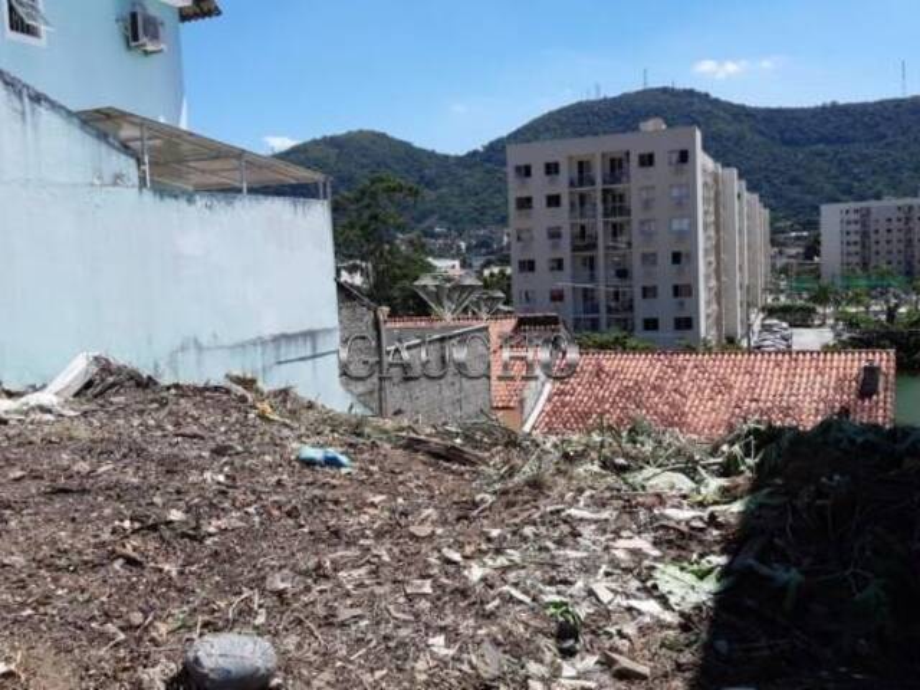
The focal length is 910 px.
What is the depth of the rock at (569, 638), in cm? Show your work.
Edges: (567, 620), (567, 657)
True span ≈ 17.3 cm
Span in pixels = 657 − 620 = 37 px
Depth = focal length × true span ÷ span in pixels = 910 × 17.3 ÷ 37 = 425.5 cm
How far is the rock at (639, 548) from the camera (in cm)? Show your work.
Edges: (610, 543), (661, 553)
True span ≈ 29.4 cm
Span in pixels = √((661 − 610)² + (553 − 543)²) = 52 px
Depth = focal length × true span ÷ span in pixels = 910 × 29.4 ÷ 52 = 514.5 cm
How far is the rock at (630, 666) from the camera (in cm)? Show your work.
Edges: (603, 653), (650, 675)
True span ≈ 22.7 cm
Span in pixels = √((650 − 603)² + (675 − 653)²) = 52 px
Depth = focal length × true span ÷ span in pixels = 910 × 22.7 ÷ 52 = 397.2 cm
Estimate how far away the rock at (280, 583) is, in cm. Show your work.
Edges: (265, 582), (292, 582)
True span ≈ 13.4 cm
Span in pixels = 292 − 265 = 27 px
Depth = focal length × true span ÷ span in pixels = 910 × 13.4 ÷ 27 = 451.6 cm
